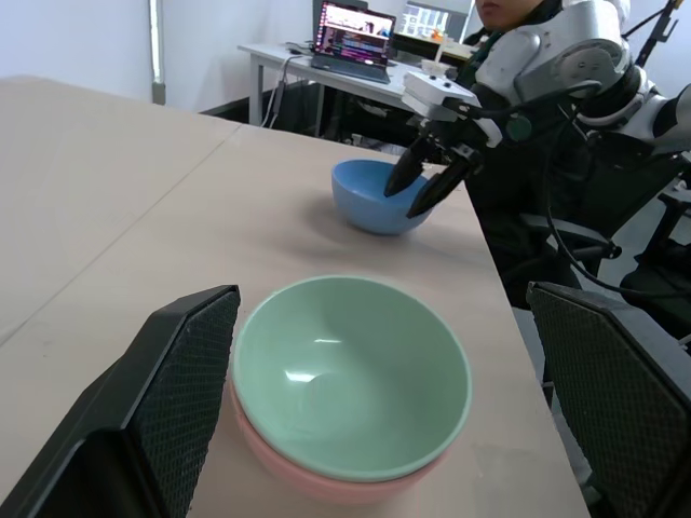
How far away from the viewer does the surface at (x=289, y=243) sit, in inches?
Answer:
17.7 in
Find the blue bowl and give the pixel.
Answer:
(x=374, y=201)
How far is the laptop from where the picture was taken, in inches?
Answer:
56.2 in
